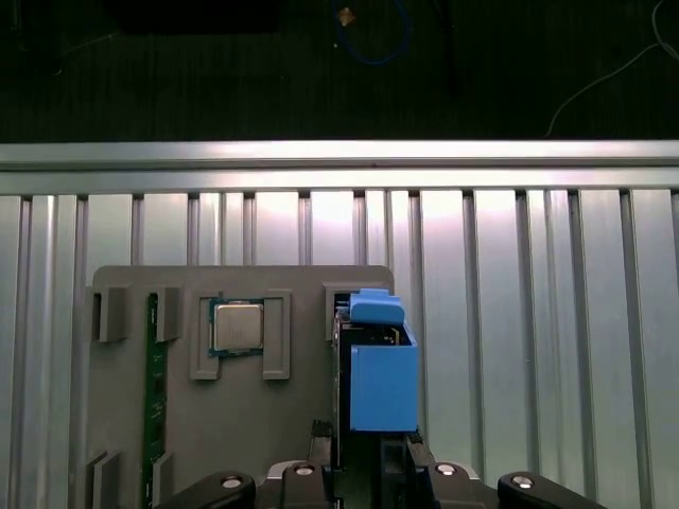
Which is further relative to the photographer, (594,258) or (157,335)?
(594,258)

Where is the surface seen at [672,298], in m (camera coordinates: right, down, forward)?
(0.244, 0.029, 0.305)

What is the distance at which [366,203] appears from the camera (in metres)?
0.305

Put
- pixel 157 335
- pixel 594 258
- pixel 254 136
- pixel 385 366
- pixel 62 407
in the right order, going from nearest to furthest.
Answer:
pixel 385 366 → pixel 157 335 → pixel 62 407 → pixel 594 258 → pixel 254 136

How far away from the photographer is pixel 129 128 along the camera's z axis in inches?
44.68

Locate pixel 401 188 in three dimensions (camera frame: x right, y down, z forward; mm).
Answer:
(45, -52, 306)

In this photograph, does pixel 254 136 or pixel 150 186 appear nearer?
pixel 150 186

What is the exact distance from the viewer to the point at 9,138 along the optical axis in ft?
3.708

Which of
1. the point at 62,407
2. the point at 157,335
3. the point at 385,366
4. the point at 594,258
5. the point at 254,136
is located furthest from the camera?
the point at 254,136

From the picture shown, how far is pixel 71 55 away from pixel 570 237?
53.24 inches

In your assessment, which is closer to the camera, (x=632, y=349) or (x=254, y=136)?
(x=632, y=349)

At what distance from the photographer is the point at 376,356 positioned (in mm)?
126

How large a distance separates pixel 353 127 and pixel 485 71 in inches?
16.14

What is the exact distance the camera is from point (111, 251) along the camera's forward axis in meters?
0.294

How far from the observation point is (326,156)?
0.304 meters

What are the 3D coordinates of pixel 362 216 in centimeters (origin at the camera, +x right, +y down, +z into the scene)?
(1.6, -3.1, 30.5)

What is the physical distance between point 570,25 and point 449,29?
1.246 feet

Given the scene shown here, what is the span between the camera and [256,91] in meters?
1.150

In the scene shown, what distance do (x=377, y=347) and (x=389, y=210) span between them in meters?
0.190

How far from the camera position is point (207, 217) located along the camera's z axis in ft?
0.980

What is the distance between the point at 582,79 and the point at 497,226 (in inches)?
45.74

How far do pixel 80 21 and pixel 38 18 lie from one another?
4.42 inches

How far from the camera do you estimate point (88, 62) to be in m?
1.145
